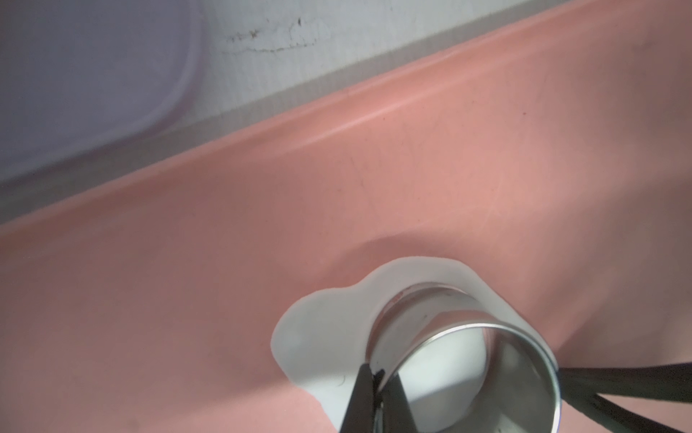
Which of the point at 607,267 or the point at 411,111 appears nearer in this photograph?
the point at 411,111

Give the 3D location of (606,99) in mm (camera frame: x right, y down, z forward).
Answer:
(125, -61, 123)

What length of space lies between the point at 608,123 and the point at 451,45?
9.2cm

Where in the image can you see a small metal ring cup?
(468, 338)

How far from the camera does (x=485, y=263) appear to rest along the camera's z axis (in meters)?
0.12

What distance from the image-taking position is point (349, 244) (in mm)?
108

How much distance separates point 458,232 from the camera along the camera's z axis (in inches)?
4.55

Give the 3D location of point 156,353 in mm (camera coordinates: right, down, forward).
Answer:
(-86, 49, 101)

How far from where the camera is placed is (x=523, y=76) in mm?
115

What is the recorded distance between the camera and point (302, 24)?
9.8 cm

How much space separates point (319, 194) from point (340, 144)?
22mm

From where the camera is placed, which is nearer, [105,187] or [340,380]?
[105,187]

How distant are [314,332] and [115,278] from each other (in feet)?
0.27

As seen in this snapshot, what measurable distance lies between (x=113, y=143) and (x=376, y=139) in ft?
0.33

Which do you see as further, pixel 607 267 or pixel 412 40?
pixel 607 267

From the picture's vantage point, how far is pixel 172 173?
93 millimetres

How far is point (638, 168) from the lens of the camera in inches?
5.11

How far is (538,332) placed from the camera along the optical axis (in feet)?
0.43
